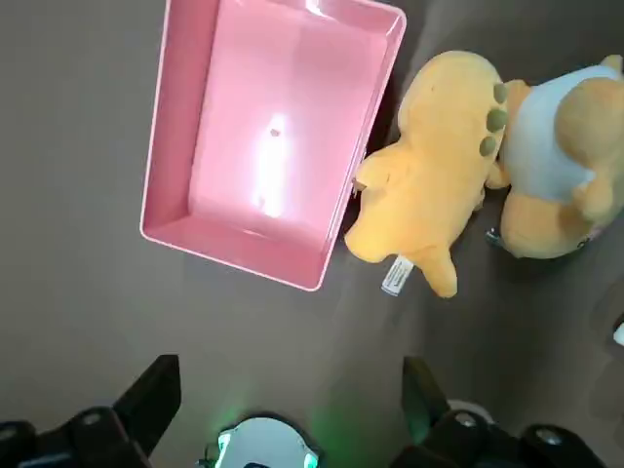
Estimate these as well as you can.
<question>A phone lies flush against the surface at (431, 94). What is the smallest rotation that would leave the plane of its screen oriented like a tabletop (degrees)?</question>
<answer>41</answer>
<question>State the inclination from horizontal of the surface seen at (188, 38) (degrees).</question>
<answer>85</answer>
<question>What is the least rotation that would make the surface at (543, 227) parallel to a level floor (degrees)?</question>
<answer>30</answer>
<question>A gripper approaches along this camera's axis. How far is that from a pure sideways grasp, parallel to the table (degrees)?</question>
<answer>70</answer>
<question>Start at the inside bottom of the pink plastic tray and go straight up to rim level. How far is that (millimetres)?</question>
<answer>93</answer>
